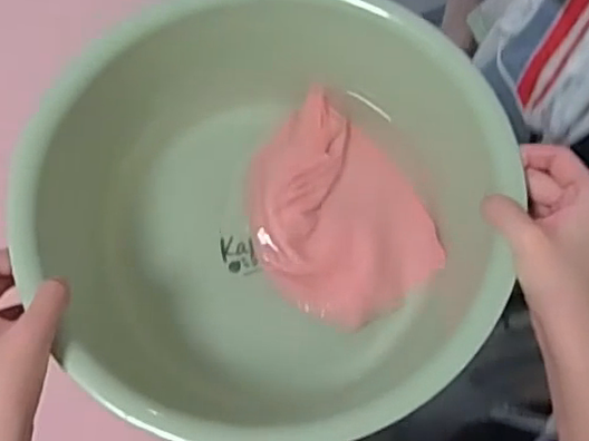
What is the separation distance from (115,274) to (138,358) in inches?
2.48

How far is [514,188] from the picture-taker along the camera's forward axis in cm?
41.9

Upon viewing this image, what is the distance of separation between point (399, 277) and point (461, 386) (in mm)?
758

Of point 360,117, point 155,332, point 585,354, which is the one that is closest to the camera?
point 585,354

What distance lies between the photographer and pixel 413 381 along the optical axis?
1.300ft

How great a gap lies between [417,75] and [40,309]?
317 mm

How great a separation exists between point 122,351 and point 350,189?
20.1 centimetres

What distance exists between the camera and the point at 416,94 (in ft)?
1.75

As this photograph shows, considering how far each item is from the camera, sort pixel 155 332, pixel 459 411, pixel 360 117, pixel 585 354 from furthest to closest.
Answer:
1. pixel 459 411
2. pixel 360 117
3. pixel 155 332
4. pixel 585 354

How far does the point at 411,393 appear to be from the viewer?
0.39 metres

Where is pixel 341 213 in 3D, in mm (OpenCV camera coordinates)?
(35, -5, 514)

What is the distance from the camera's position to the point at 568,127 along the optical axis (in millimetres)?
709

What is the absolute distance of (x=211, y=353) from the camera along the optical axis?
1.633ft

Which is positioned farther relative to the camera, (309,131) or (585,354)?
(309,131)

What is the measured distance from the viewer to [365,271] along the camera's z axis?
501mm

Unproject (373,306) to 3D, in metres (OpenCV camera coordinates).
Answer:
(0.057, 0.062, 0.499)

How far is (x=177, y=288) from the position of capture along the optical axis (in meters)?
0.51

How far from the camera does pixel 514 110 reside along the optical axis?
914mm

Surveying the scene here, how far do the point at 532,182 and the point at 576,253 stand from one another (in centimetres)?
6.2

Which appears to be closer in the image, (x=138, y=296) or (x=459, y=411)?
(x=138, y=296)

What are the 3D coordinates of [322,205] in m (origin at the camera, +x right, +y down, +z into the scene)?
(0.021, -0.011, 0.521)

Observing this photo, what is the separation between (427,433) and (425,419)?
0.03 m
